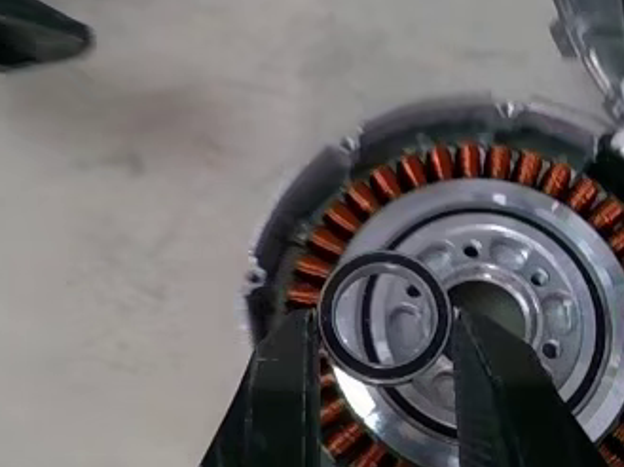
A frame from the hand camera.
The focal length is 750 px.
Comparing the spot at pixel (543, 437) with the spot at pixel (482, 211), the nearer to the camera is the spot at pixel (543, 437).
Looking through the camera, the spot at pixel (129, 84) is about 200mm away.
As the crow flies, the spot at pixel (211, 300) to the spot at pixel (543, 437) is 112mm.
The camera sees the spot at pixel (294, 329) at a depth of 93mm.
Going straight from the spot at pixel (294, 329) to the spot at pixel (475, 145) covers 80mm.
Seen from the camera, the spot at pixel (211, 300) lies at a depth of 176mm.
